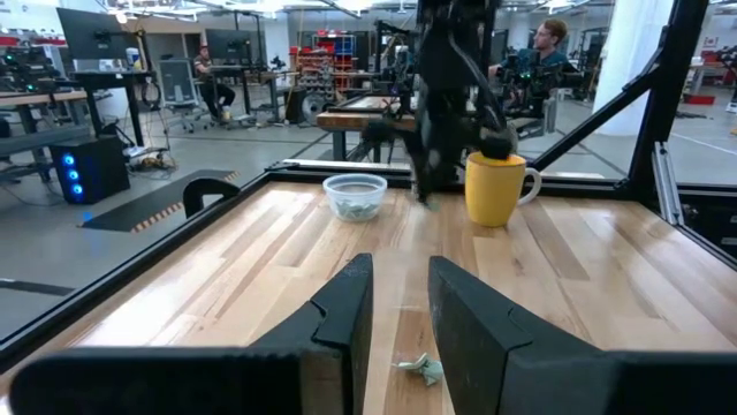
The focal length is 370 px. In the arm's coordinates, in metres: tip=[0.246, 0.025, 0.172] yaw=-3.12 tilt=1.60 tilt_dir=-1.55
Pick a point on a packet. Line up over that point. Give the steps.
Packet: pixel (420, 369)
Where the gripper would land: below the picture
Offset right in the picture ~ 0.028 m
Offset up in the picture ~ 0.155 m
Picture right, in the arm's axes = (cos(yaw), sin(yaw)) = (cos(-3.12), sin(-3.12)) = (-1.000, -0.022)
Picture up, in the arm's axes = (-sin(yaw), cos(yaw)) = (0.022, -1.000)
Move = offset right * picture right + offset up * picture up = 0.028 * (-1.000, -0.022) + 0.155 * (0.022, -1.000) = (-0.025, -0.156) m
New position = tip + move = (0.246, 0.025) + (-0.025, -0.156) = (0.221, -0.131) m
Distance to move = sqrt((-0.025)**2 + (-0.156)**2) = 0.158 m
Lined up before moving (within 0.02 m)? 0.158 >= 0.02, so no
